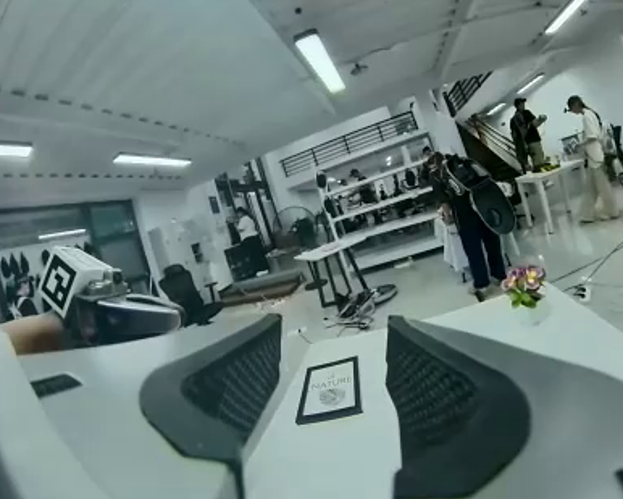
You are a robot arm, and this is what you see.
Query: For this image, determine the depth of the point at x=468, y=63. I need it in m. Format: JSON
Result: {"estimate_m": 2.91}
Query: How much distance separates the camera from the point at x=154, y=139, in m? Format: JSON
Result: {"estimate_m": 2.75}
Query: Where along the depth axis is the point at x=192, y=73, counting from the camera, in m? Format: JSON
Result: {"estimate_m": 1.98}
